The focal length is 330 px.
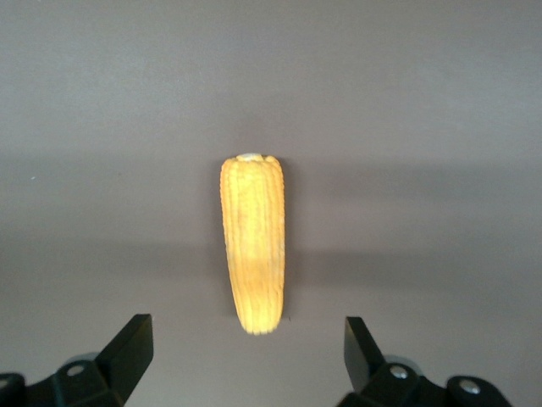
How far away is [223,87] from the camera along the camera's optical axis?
0.889 ft

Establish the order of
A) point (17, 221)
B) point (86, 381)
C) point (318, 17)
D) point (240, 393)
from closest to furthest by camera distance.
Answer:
point (86, 381) → point (318, 17) → point (17, 221) → point (240, 393)

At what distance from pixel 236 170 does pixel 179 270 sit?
125 millimetres

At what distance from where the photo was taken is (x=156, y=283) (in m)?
0.32

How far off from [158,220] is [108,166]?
6.5 centimetres

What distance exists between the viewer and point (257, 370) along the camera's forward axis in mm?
336

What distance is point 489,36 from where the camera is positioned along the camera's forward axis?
25.4 centimetres

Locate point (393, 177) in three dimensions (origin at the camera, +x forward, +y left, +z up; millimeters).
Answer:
(283, -104, 24)

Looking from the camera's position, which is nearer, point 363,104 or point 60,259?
point 363,104

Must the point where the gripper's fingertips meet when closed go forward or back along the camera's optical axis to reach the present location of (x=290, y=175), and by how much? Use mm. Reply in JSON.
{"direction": "forward", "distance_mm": 123}

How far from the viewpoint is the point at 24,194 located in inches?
11.81

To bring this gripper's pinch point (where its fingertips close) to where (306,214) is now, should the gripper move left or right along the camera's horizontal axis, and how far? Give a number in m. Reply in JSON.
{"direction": "right", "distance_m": 0.041}

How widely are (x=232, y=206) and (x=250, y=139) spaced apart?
64 millimetres

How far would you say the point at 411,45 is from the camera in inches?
10.15

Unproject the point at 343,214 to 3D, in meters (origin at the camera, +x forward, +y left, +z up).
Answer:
(0.293, -0.063, -0.008)

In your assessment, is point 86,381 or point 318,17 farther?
point 318,17

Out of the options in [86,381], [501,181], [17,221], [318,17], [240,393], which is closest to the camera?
[86,381]

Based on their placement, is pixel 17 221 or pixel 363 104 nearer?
pixel 363 104

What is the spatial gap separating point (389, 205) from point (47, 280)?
1.098 feet

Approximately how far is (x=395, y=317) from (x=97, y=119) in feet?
1.07

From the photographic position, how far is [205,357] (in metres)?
0.33

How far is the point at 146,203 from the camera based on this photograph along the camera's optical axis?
0.30 meters

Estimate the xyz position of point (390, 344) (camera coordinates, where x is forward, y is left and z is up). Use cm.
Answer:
(32.3, -11.7, -13.9)

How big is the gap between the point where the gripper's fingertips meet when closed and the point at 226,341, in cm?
18.6

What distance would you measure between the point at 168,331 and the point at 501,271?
12.82 inches

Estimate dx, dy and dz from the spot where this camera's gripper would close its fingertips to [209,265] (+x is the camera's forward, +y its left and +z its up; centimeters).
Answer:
(14.6, 4.9, 0.2)

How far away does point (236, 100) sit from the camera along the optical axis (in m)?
0.27
